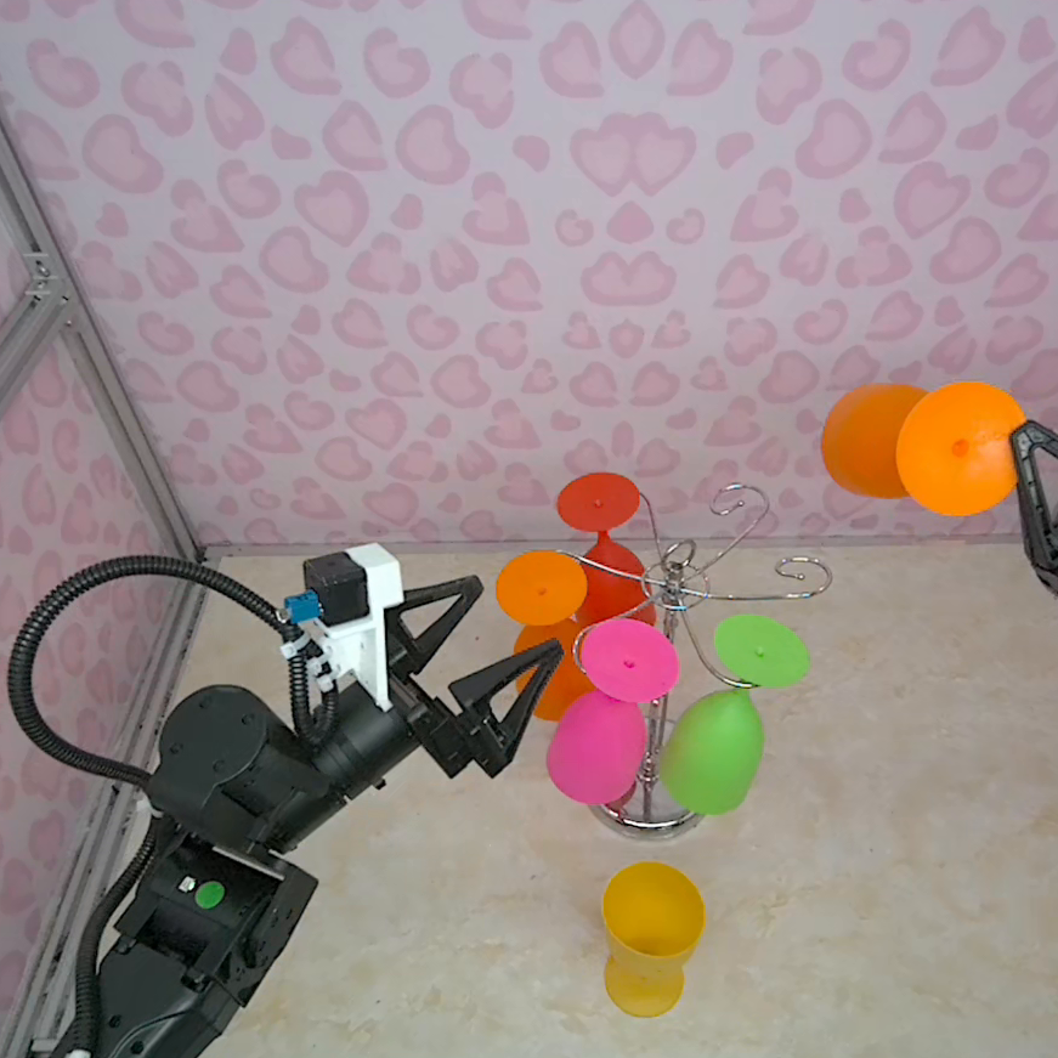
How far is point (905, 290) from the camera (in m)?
0.995
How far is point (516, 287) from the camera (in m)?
0.988
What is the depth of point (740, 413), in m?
1.102
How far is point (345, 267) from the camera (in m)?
0.965
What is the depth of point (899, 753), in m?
1.028
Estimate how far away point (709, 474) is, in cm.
118.0
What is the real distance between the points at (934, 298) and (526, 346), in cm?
45.5
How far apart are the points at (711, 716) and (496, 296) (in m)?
0.541
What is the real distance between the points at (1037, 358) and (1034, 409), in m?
0.071
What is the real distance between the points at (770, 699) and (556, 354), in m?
0.473
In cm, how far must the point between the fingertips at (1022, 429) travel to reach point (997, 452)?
1.8
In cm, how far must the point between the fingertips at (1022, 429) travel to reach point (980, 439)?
2.3
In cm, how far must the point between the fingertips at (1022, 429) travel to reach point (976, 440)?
2.5
